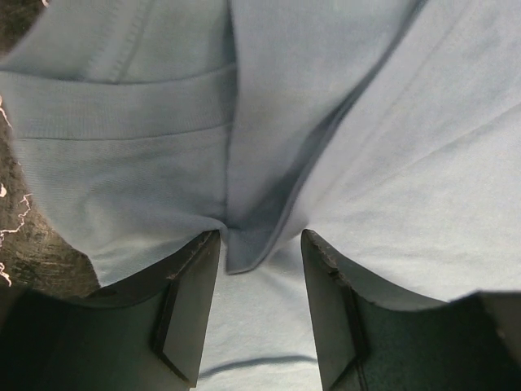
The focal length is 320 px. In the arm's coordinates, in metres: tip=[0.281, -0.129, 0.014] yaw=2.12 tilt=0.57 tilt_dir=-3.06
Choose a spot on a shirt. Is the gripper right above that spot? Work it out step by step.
Shirt: at (269, 204)
Spot straight below the gripper: (250, 227)
Offset right in the picture ~ 0.010 m
Offset up in the picture ~ 0.012 m
Picture right, in the arm's axes = (cos(yaw), sin(yaw)) = (cos(2.12), sin(2.12)) = (-0.522, 0.853)
Picture up, in the arm's axes = (-sin(yaw), cos(yaw)) = (-0.853, -0.522)
Move = offset right * picture right + offset up * picture up = 0.010 * (-0.522, 0.853) + 0.012 * (-0.853, -0.522) = (-0.015, 0.002) m
Target = tip + move = (0.281, -0.129) + (-0.015, 0.002) = (0.266, -0.127) m
Length of the move = sqrt((-0.015)**2 + 0.002**2) = 0.015 m
Lined up (within 0.02 m)? 0.015 < 0.02, so yes
